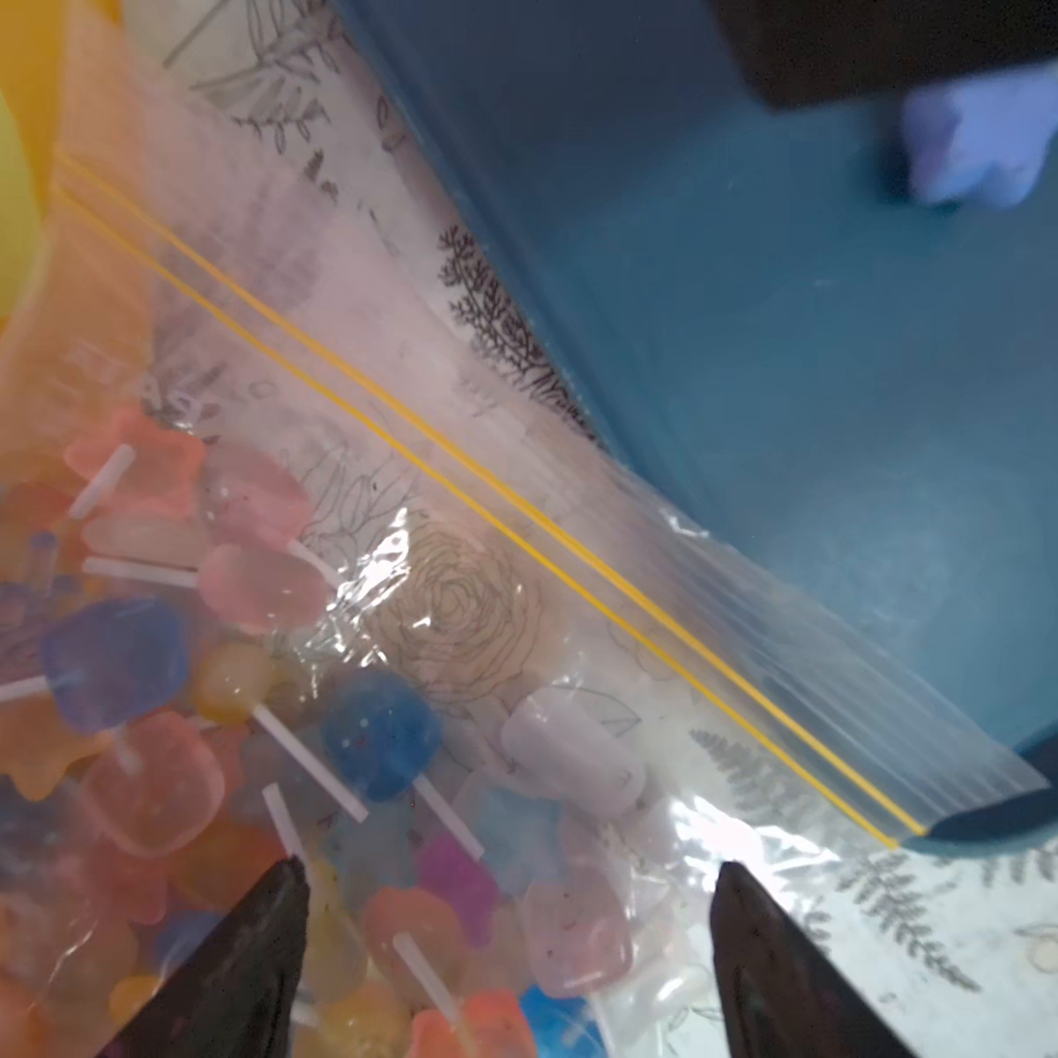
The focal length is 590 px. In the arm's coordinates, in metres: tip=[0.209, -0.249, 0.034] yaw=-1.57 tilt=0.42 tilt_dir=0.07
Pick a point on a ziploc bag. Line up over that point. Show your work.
Ziploc bag: pixel (285, 604)
Spot straight below the gripper: (518, 811)
Error right in the image: about -0.046 m
Error up in the image: about 0.039 m
Image right, in the arm's axes = (cos(yaw), sin(yaw)) = (cos(-1.57), sin(-1.57)) = (0.001, -1.000)
Image up, in the arm's axes = (-sin(yaw), cos(yaw)) = (1.000, 0.001)
Move = error right * image right + error up * image up = -0.046 * (0.001, -1.000) + 0.039 * (1.000, 0.001) = (0.039, 0.046) m
Target = tip + move = (0.209, -0.249) + (0.039, 0.046) = (0.248, -0.203) m
Length of the move = sqrt(0.039^2 + 0.046^2) = 0.060 m
Lined up already (within 0.02 m)? 0.060 >= 0.02, so no
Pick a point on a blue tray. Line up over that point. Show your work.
Blue tray: pixel (1031, 428)
Spot straight below the gripper: (518, 811)
Error right in the image: about 0.093 m
Error up in the image: about 0.070 m
Image right, in the arm's axes = (cos(yaw), sin(yaw)) = (cos(-1.57), sin(-1.57)) = (0.001, -1.000)
Image up, in the arm's axes = (-sin(yaw), cos(yaw)) = (1.000, 0.001)
Move = error right * image right + error up * image up = 0.093 * (0.001, -1.000) + 0.070 * (1.000, 0.001) = (0.070, -0.093) m
Target = tip + move = (0.209, -0.249) + (0.070, -0.093) = (0.279, -0.342) m
Length of the move = sqrt(0.070^2 + (-0.093)^2) = 0.116 m
Lined up already (within 0.02 m)? 0.116 >= 0.02, so no
